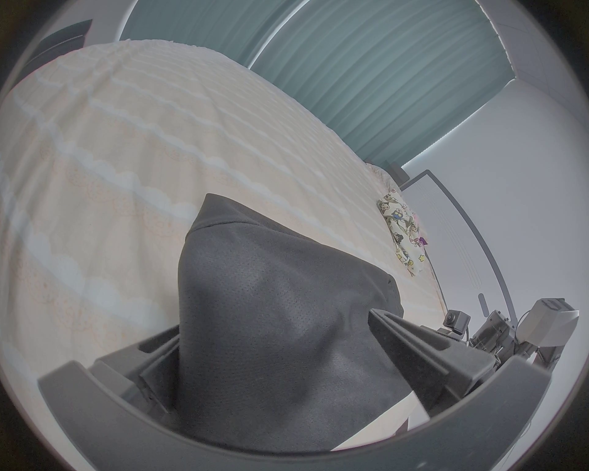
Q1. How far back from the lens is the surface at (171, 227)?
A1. 0.093m

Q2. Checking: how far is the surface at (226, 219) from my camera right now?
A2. 0.097m

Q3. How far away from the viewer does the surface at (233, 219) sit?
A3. 0.099m

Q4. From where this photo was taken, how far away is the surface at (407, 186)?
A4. 1.335m

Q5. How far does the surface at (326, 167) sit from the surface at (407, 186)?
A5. 1.432m

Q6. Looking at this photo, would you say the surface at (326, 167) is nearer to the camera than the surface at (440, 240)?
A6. yes

